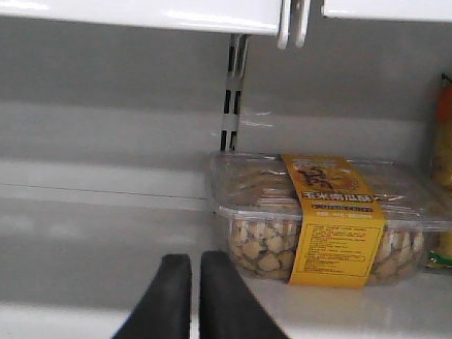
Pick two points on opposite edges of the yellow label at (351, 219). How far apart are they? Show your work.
Real size: about 7.2 cm
Edges: (301, 222), (384, 218)
Size in the image = sqrt((384 - 301)^2 + (222 - 218)^2) = 83 px
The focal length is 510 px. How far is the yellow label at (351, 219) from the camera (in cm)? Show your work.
Distance = focal length * real size / size in the image = 510 * 7.2 / 83 = 44.2 cm
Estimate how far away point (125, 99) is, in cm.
58.7
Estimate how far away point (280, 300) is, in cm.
47.6
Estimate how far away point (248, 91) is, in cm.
57.9
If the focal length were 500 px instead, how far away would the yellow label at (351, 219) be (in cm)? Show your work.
Distance = focal length * real size / size in the image = 500 * 7.2 / 83 = 43.4 cm
